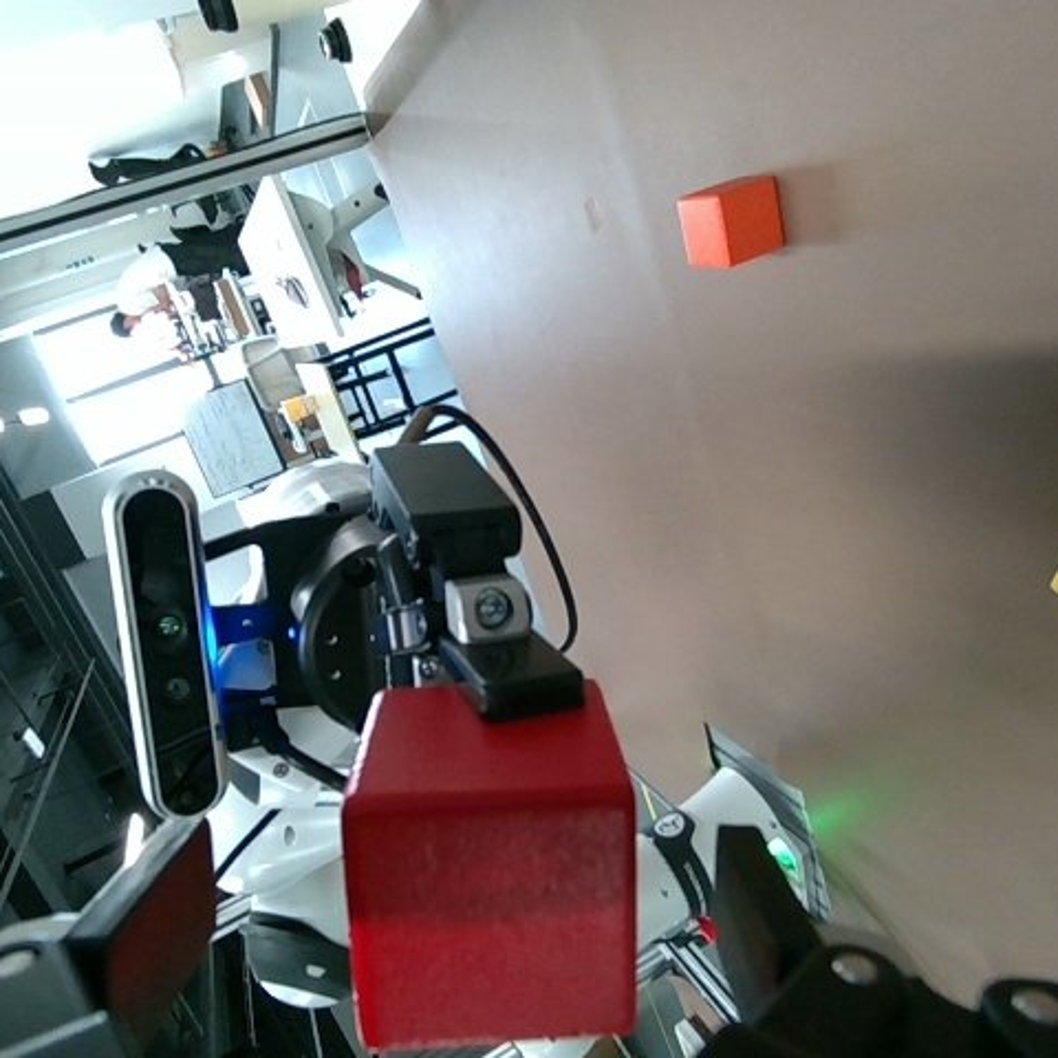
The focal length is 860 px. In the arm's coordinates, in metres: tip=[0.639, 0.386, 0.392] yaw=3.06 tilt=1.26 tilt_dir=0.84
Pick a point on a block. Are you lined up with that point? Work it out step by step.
Block: pixel (494, 880)
Going straight down, the gripper lands: right of the picture
Offset right in the picture ≈ 0.014 m (measured parallel to the ground, though from here the point appears left of the landing spot)
Offset up in the picture ≈ 0.032 m
Picture right, in the arm's axes = (cos(yaw), sin(yaw)) = (cos(3.06), sin(3.06)) = (-0.997, 0.082)
Picture up, in the arm's axes = (-sin(yaw), cos(yaw)) = (-0.082, -0.997)
Move = offset right · picture right + offset up · picture up = 0.014 · (-0.997, 0.082) + 0.032 · (-0.082, -0.997) = (-0.017, -0.031) m
Target = tip + move = (0.639, 0.386) + (-0.017, -0.031) = (0.622, 0.355) m
Distance to move = √((-0.017)² + (-0.031)²) = 0.035 m
Lined up (within 0.02 m)? 0.035 ≥ 0.02, so no
